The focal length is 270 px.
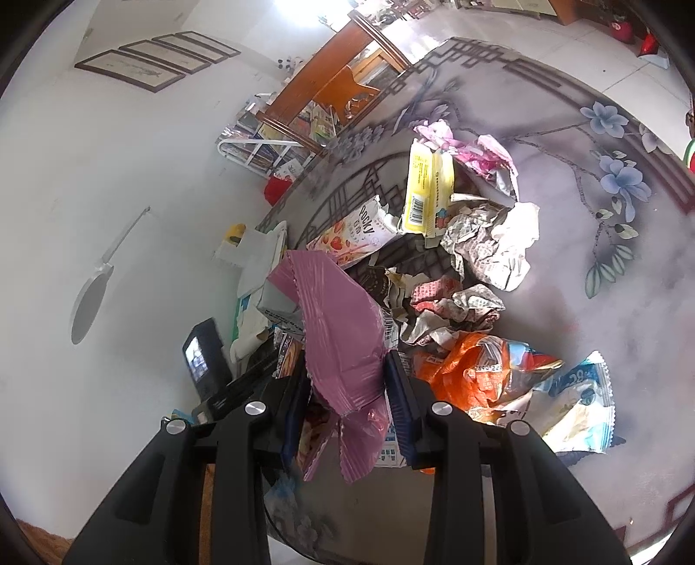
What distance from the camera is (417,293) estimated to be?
215mm

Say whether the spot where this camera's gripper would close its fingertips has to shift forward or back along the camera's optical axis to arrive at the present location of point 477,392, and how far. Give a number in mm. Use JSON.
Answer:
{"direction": "forward", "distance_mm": 23}

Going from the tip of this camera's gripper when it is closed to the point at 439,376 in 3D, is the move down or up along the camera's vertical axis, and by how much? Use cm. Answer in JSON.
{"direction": "down", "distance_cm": 2.9}

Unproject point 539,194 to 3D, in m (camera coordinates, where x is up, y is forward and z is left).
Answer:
(0.095, 0.198, -0.186)

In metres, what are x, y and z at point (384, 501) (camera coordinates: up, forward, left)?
(-0.224, 0.221, -0.039)

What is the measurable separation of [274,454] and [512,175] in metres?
0.268

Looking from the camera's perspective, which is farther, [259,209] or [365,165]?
[259,209]

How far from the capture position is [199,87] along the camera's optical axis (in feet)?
3.563

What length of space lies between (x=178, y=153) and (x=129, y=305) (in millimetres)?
680

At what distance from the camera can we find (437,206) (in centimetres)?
26.7

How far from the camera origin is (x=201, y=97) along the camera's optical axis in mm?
1062

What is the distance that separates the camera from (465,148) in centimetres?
24.4

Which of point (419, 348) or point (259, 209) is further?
point (259, 209)

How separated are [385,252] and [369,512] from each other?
0.325 m

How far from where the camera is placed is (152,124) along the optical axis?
74.8cm

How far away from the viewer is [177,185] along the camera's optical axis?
761 mm

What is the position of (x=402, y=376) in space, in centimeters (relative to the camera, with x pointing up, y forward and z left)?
(-3.1, 9.4, -2.0)

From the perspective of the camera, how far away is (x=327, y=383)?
0.093m

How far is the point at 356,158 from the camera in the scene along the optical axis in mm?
495

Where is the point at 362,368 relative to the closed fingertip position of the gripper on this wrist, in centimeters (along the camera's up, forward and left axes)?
(0.7, -2.8, -0.4)

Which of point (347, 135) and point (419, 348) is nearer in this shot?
point (419, 348)

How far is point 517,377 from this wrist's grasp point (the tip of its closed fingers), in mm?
117

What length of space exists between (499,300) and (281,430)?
18.5cm

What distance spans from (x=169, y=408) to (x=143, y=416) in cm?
7.6

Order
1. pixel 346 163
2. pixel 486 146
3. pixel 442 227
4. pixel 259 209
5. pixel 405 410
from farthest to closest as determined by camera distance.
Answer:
pixel 259 209 > pixel 346 163 > pixel 442 227 > pixel 486 146 > pixel 405 410

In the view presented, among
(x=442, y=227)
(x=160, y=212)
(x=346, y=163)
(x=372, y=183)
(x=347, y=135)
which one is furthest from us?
(x=160, y=212)

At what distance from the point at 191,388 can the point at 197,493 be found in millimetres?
637
